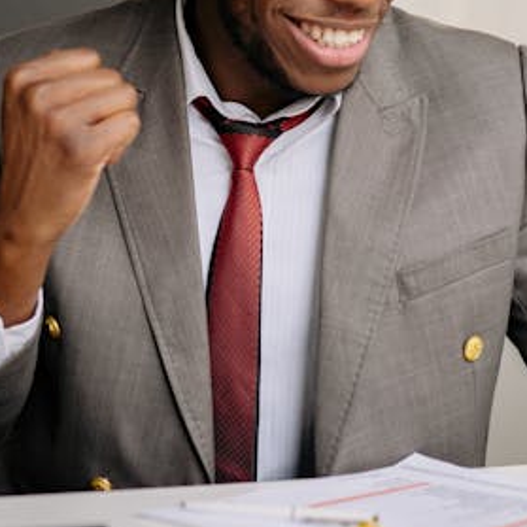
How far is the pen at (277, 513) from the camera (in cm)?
99.8
